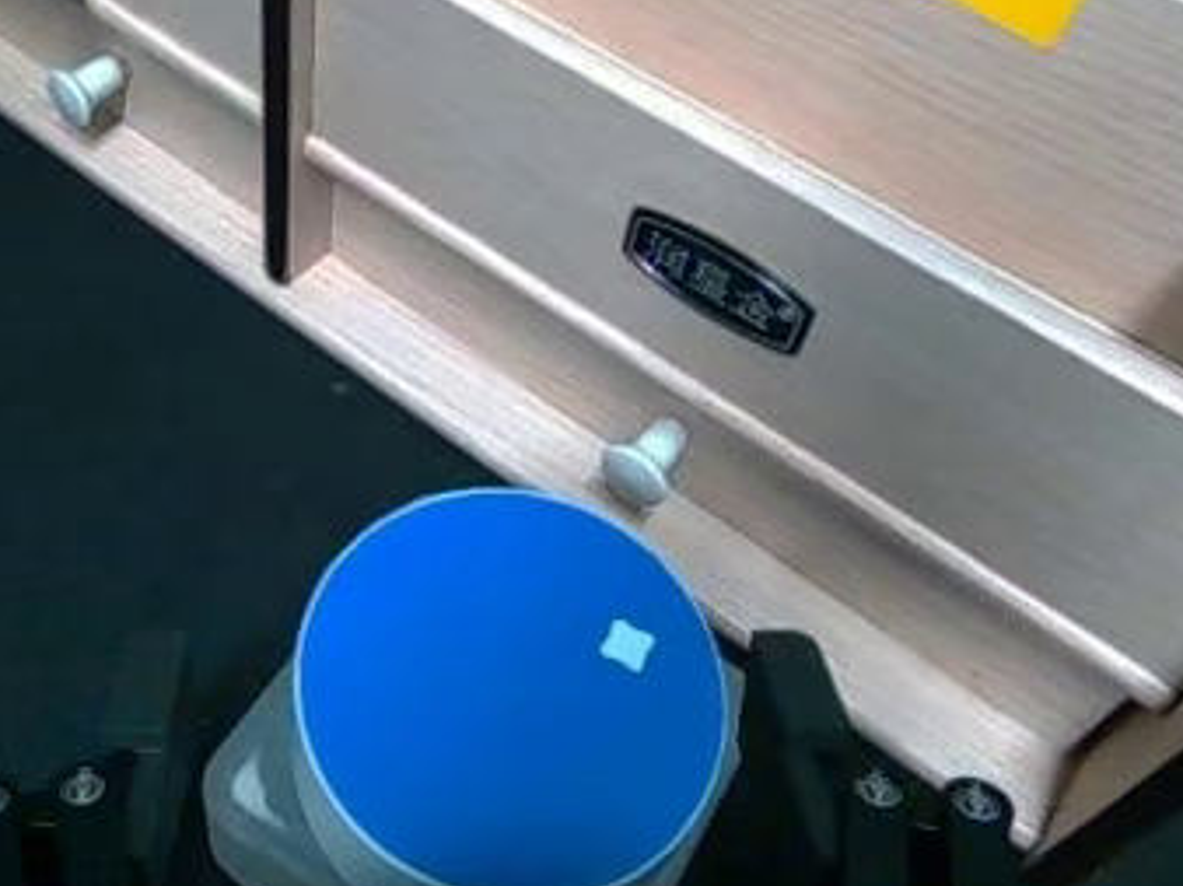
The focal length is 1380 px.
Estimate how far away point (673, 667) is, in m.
0.172
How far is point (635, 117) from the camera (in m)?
0.190
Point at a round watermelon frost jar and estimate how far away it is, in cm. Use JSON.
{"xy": [516, 698], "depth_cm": 16.9}
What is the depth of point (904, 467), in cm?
19.6
